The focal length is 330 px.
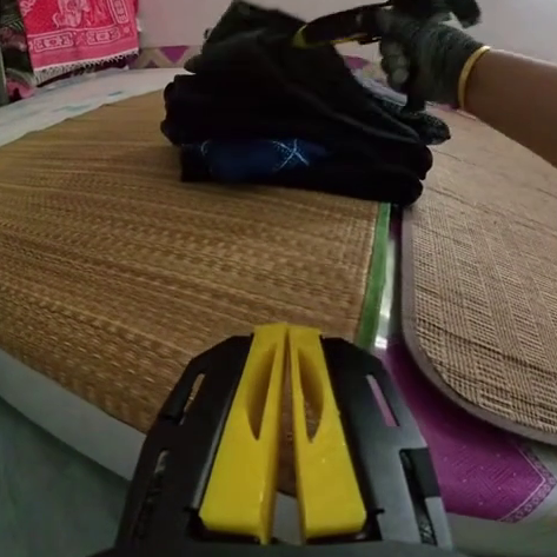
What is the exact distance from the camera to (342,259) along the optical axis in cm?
31.1

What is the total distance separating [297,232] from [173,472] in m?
0.29

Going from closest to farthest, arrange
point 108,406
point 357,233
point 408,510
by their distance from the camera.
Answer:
1. point 408,510
2. point 108,406
3. point 357,233

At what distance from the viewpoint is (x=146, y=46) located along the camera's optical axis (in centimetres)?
185.1

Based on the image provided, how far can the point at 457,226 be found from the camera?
1.352 feet

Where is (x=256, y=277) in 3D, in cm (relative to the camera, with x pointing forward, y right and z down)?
(27.9, -1.9, -0.1)

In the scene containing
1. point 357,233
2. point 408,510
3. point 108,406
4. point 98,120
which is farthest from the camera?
point 98,120

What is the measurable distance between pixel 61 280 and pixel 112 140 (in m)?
0.45

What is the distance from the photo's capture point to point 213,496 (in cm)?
6.0

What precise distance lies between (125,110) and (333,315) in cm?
91.1

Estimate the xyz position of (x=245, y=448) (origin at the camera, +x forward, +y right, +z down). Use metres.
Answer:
(0.072, -0.008, 0.040)

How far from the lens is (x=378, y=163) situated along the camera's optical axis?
43.1 centimetres

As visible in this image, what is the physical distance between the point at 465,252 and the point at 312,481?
14.92 inches

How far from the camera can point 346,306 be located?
25.8 cm

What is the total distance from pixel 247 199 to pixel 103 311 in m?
0.22

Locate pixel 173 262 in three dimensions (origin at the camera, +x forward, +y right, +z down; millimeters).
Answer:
(289, -93, -16)

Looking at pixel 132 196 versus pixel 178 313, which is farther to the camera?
pixel 132 196

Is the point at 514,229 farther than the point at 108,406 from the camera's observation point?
Yes

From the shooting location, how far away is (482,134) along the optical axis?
1.10 m

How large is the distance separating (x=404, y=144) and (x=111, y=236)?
0.40 m

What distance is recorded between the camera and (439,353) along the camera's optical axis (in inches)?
9.04

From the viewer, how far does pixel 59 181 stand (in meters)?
0.44

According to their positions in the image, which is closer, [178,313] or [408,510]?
[408,510]
